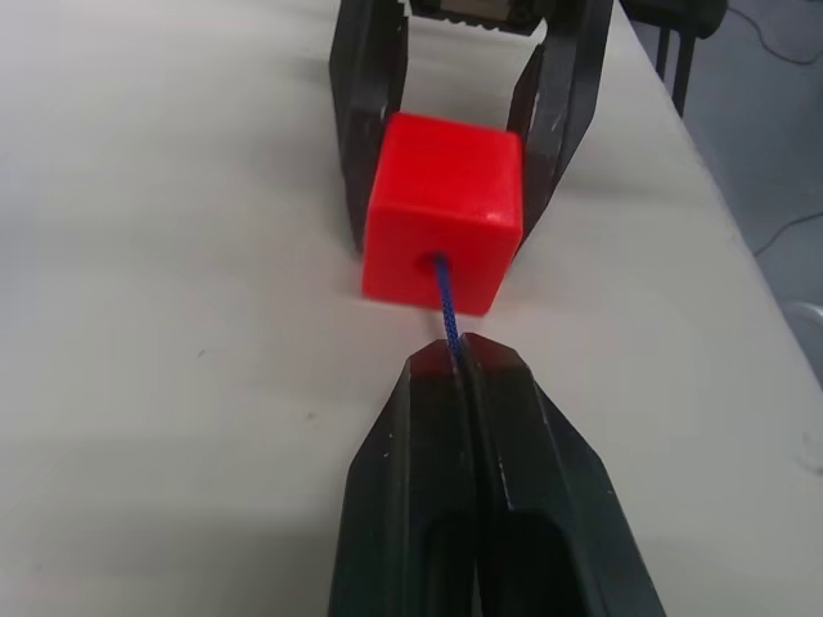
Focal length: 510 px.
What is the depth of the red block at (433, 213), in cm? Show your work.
Actual size ≈ 2.8 cm
Endpoints: (370, 203), (522, 228)
Size in pixels = √((522 - 370)² + (228 - 203)²) = 154 px
Depth = focal length × actual size / size in pixels = 510 × 2.8 / 154 = 9.3 cm
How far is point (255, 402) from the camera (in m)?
0.097
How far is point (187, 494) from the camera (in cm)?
8.6
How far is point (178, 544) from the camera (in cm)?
8.2
